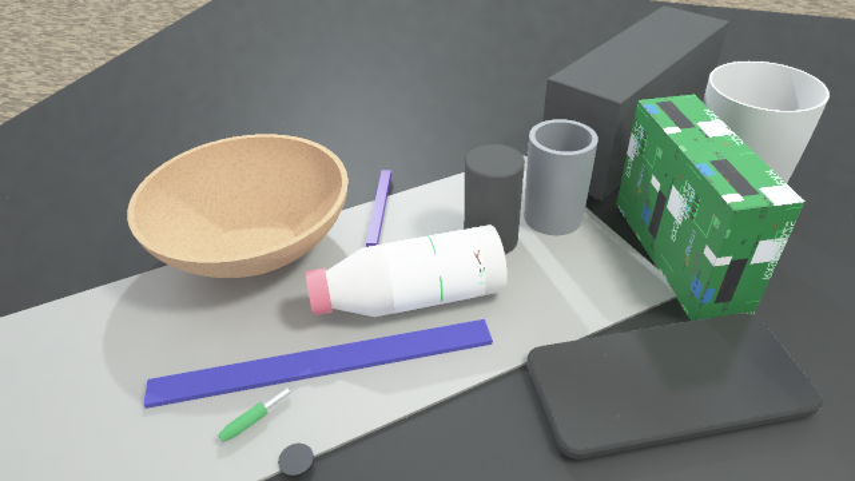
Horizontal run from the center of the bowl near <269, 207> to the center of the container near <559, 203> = 24.0 centimeters
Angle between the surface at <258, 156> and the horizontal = 59 deg
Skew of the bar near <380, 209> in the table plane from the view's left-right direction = 86 deg
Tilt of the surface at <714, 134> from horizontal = 0 deg
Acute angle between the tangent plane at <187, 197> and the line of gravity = 41 deg
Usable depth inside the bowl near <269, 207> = 5.1 centimeters
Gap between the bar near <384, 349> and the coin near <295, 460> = 4.6 centimeters
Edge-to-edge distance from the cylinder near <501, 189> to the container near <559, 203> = 1.3 centimeters
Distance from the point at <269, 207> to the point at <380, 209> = 9.2 centimeters
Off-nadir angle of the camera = 49 deg
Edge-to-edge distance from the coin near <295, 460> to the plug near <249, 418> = 2.6 centimeters
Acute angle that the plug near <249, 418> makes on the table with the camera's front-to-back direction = 48 deg
